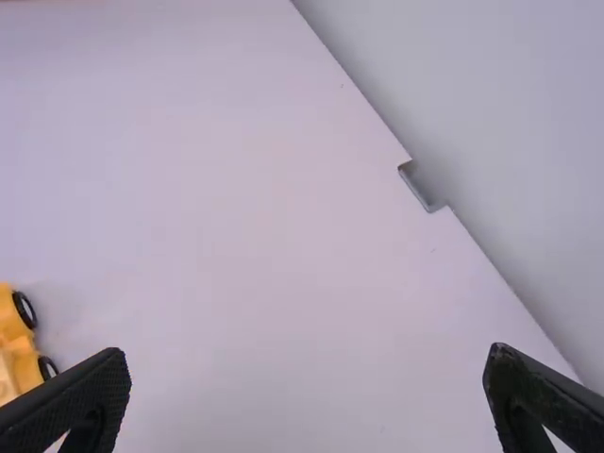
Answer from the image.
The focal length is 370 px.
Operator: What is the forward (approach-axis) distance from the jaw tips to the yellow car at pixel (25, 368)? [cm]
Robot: Around 9 cm forward.
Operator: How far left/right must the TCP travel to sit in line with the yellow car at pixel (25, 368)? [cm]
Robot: Around 17 cm to the left.
